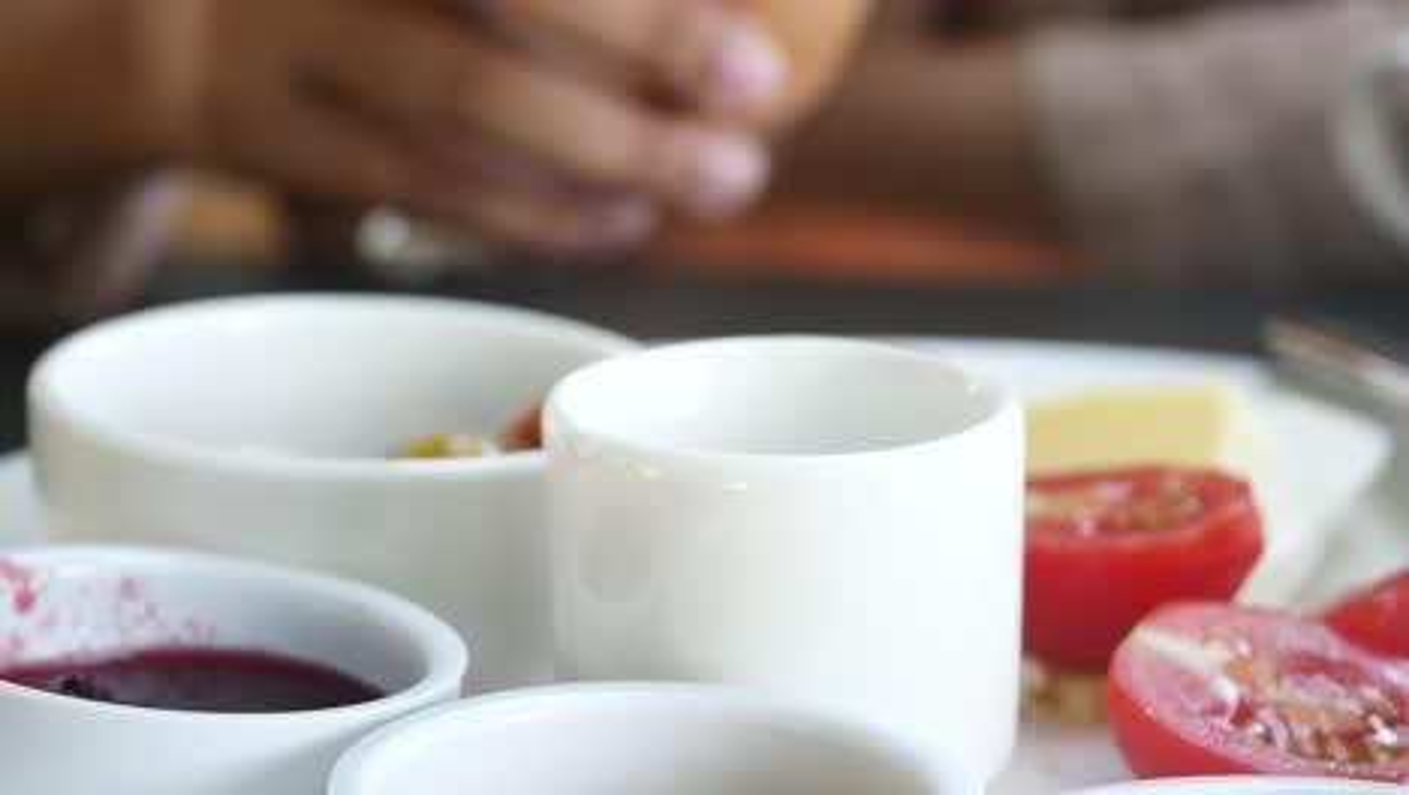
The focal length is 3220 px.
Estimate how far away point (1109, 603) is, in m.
0.474
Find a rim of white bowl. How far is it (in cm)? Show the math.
Location: (293, 462)
Opposite edges: (28, 395), (636, 347)
Size in the image = sqrt((636 - 28)^2 + (395 - 347)^2) = 610 px
Real size: about 9.0 cm
Depth = focal length * real size / size in the image = 3220 * 9.0 / 610 = 47.5 cm
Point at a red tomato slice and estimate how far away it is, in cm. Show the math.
Location: (1127, 555)
Opposite edges: (1025, 603), (1250, 495)
Size in the image = sqrt((1250 - 1025)^2 + (603 - 495)^2) = 250 px
Real size: about 3.7 cm
Depth = focal length * real size / size in the image = 3220 * 3.7 / 250 = 47.7 cm
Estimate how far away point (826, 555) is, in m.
0.415
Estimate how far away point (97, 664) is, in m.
0.437
